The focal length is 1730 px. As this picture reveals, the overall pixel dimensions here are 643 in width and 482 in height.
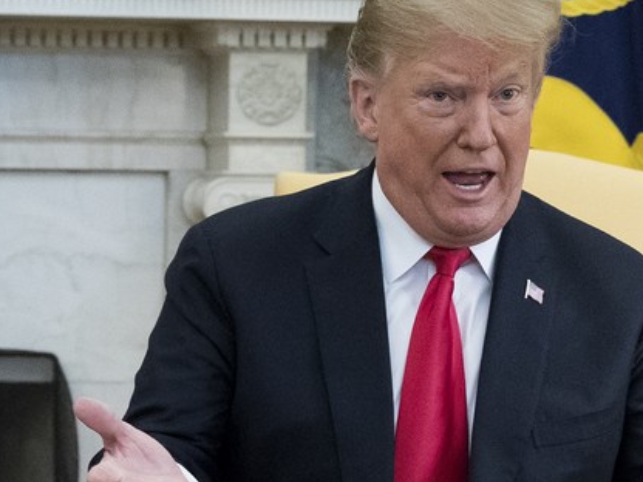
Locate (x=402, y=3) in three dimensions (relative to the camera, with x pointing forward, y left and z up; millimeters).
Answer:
(1970, -92, 269)

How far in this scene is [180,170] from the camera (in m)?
3.94

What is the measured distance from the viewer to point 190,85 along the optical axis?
3.94 meters

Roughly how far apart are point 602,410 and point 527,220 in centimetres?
27

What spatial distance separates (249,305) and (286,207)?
0.58 feet

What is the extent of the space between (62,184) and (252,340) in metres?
2.02

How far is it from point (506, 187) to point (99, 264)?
2.12 metres

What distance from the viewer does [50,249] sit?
3987 mm

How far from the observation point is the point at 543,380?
203 cm

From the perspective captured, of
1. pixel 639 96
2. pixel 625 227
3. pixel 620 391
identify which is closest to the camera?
pixel 620 391

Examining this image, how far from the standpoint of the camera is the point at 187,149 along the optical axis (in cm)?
394

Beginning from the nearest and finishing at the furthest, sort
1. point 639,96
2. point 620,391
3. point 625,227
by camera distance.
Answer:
point 620,391 < point 625,227 < point 639,96

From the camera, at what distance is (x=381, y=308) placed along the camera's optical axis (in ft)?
6.72

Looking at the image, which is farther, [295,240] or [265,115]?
[265,115]

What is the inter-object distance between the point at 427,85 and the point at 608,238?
0.39m

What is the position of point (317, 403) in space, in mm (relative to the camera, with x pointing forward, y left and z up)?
(2007, 4, -189)

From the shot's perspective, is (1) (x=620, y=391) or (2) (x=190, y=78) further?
(2) (x=190, y=78)

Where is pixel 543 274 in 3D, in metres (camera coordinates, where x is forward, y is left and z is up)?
(2.10, -0.27, -0.04)

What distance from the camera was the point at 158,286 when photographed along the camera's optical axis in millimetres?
3995

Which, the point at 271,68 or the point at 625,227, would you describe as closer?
the point at 625,227

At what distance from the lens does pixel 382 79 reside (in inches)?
79.7

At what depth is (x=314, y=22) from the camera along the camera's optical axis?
12.3ft

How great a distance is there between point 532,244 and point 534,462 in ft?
0.94
